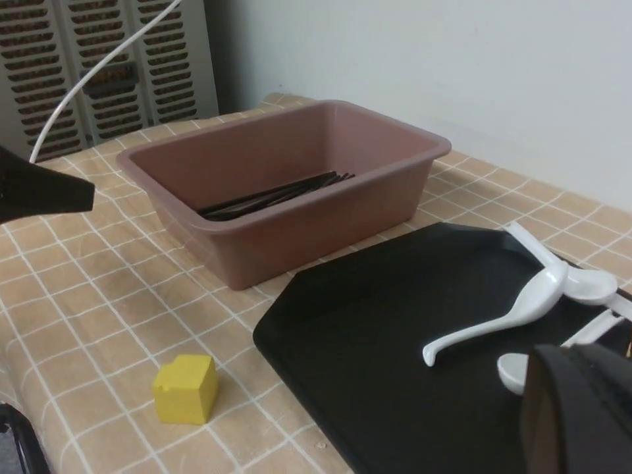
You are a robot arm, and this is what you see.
### I need to know: is the yellow cube @ column 186, row 388 nearer the camera than the spot at pixel column 615, row 295 is?
A. Yes
B. No
A. Yes

### What's the camera's distance to the tray @ column 369, row 328?
A. 282 centimeters
B. 92 centimeters
C. 161 centimeters
D. 52 centimeters
D. 52 centimeters

### Estimate the camera's range to the spot at pixel column 319, row 207.
A. 57 centimeters
B. 123 centimeters
A. 57 centimeters

### How far back from the lens is the spot at pixel column 628, row 370?
A. 15 centimeters
B. 10 centimeters
C. 23 centimeters
D. 6 centimeters
B. 10 centimeters

